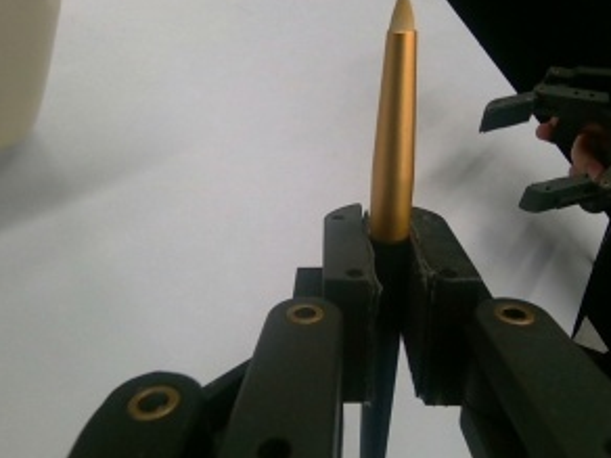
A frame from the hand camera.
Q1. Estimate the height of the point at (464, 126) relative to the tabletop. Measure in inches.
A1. 0.0 inches

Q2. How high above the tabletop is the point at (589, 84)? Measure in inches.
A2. 4.2 inches

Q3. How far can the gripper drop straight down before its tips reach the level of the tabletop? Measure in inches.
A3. 4.7 inches

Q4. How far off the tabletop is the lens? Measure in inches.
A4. 7.7 inches

